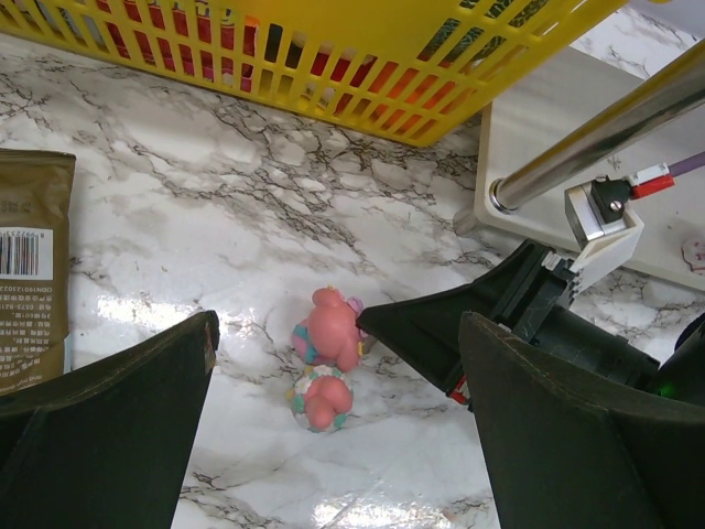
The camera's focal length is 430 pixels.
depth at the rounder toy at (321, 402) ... 0.267 meters
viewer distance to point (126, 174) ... 0.325 meters
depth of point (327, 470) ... 0.319 meters
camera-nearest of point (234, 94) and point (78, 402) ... point (78, 402)
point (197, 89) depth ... 0.357 meters
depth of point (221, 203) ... 0.341 meters
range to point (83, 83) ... 0.331 meters
